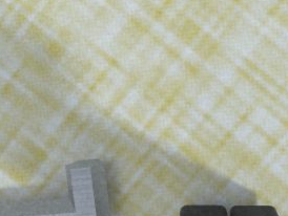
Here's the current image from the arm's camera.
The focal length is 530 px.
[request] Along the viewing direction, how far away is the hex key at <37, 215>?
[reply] About 13.3 centimetres
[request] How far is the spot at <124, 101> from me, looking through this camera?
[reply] About 13.5 centimetres
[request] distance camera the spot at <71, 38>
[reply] About 13.4 centimetres
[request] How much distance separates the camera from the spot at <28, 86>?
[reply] About 13.7 centimetres
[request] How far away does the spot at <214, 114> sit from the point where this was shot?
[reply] About 13.2 centimetres
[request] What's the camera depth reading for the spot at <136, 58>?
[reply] About 13.3 centimetres
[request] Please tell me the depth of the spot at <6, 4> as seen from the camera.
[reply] About 13.5 centimetres
